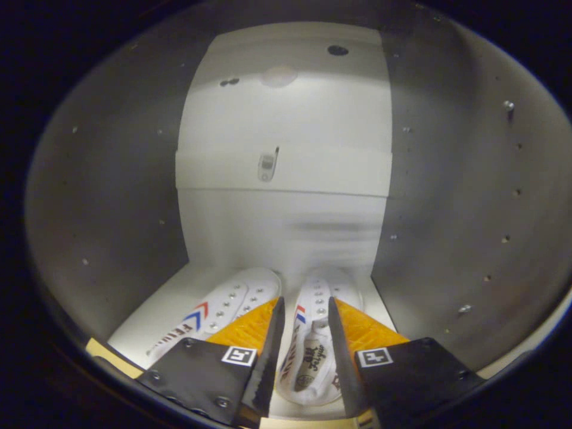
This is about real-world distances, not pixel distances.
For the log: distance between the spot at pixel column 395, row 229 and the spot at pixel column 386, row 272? 6.8cm
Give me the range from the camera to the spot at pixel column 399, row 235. 20.0cm
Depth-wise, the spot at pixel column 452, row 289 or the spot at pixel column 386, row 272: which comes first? the spot at pixel column 452, row 289
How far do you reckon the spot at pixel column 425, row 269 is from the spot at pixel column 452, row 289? 4.5cm
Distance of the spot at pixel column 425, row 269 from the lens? 13.1cm
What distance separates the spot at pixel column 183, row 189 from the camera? 30.8cm
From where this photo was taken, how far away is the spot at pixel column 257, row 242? 31.3cm
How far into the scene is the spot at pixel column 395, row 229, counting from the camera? 21.4cm
